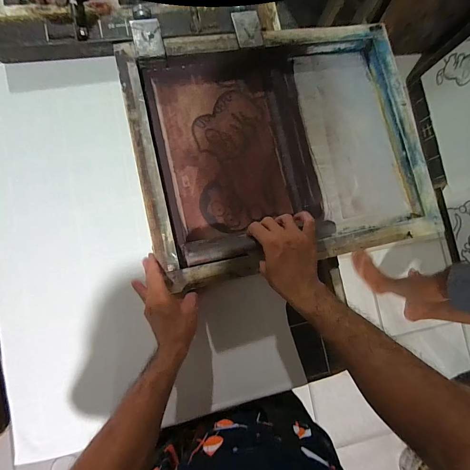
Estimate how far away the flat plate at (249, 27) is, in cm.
57.1
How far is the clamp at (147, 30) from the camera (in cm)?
54.7
